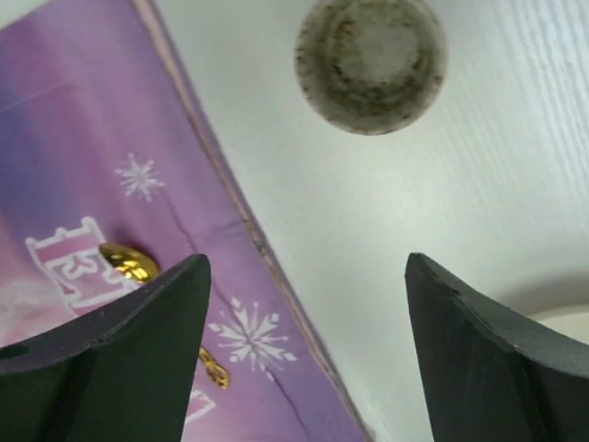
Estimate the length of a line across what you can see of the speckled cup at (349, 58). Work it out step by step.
Physical span: about 7.3 cm
Edges: (296, 58), (445, 58)
Span in pixels = 445 - 296 = 149 px
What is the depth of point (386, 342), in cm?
34.5
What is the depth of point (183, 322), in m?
0.12
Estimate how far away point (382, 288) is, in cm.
32.6
